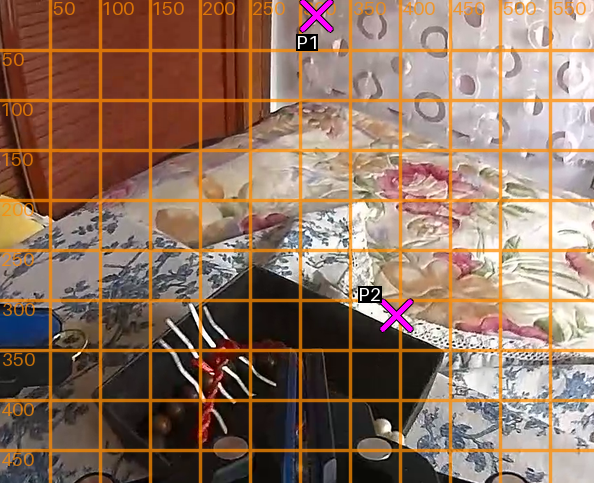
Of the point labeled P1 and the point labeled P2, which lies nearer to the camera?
The point labeled P2.
